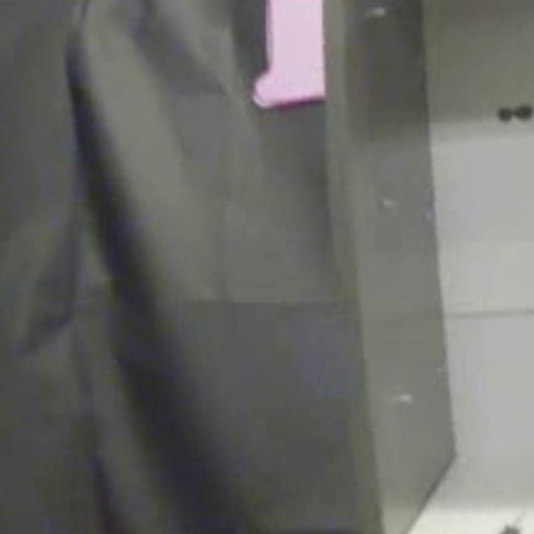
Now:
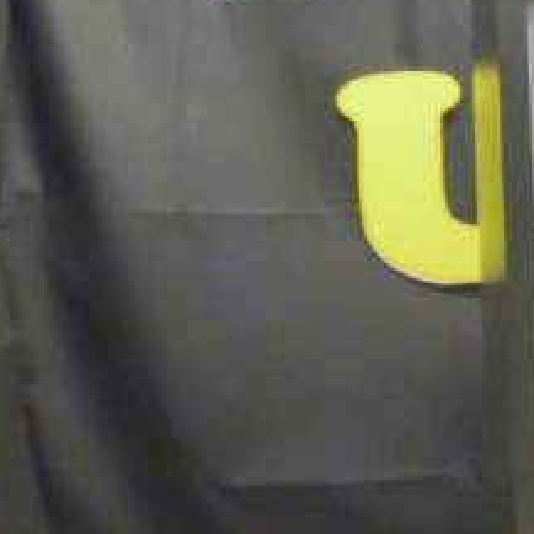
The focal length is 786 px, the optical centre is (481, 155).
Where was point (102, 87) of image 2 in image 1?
[166, 197]
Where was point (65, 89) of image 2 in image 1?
[133, 201]
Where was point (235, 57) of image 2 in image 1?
[266, 167]
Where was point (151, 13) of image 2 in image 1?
[195, 130]
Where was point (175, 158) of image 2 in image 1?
[235, 260]
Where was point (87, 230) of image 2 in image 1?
[158, 326]
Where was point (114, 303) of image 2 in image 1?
[184, 392]
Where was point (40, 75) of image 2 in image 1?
[110, 188]
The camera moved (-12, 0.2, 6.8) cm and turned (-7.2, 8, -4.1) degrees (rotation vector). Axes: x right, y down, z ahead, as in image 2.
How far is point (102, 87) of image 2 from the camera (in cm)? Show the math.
Same point in image 1: (166, 197)
Lens distortion: too large to triangulate
Depth ≈ 105.9 cm
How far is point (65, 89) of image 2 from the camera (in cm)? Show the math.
Same point in image 1: (133, 201)
Lens distortion: too large to triangulate
Depth ≈ 104.1 cm
